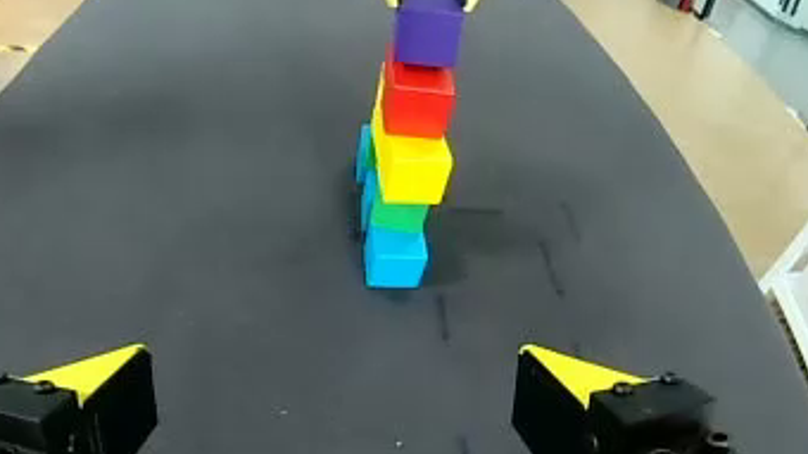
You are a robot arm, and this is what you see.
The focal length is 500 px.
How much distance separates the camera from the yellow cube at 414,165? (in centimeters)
24.7
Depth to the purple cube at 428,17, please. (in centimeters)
22.2
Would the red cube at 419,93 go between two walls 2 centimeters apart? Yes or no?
no
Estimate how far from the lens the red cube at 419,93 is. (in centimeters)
23.9
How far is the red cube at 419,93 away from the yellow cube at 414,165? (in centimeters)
3.5
